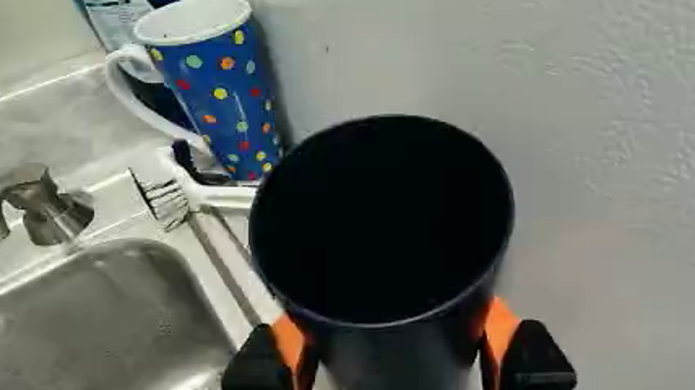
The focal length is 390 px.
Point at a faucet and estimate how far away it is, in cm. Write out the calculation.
Pixel: (56, 215)
Edges: (36, 164), (36, 244)
Apparent size = 244 - 164 = 80 px
True size ≈ 7.2 cm
Depth = focal length * true size / apparent size = 390 * 7.2 / 80 = 35.1 cm
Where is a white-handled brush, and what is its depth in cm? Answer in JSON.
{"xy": [168, 186], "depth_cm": 32.5}
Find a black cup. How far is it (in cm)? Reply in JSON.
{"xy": [380, 226], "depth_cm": 17.0}
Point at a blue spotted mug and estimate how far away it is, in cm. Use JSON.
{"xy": [200, 47], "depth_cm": 27.9}
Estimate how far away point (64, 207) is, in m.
0.346
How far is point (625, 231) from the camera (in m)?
0.145
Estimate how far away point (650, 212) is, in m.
0.134
